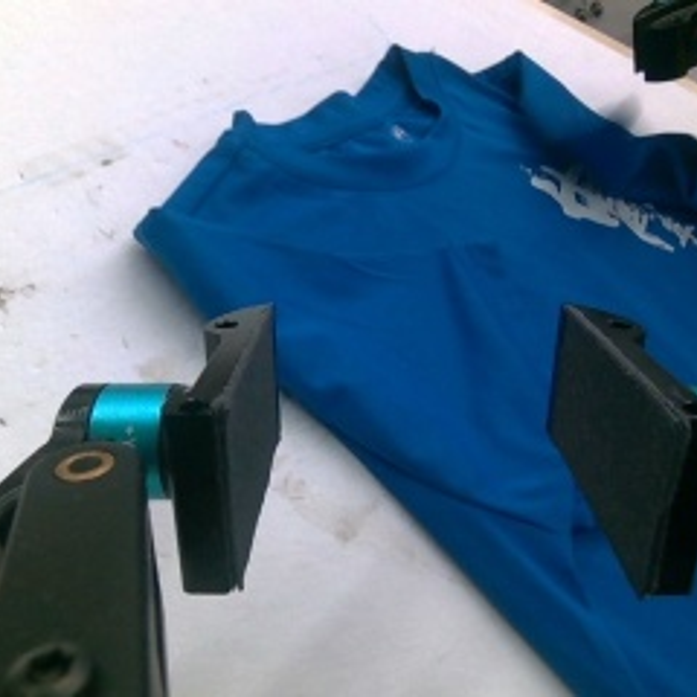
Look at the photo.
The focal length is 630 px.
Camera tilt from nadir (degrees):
44 degrees
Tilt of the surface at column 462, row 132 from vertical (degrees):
79 degrees
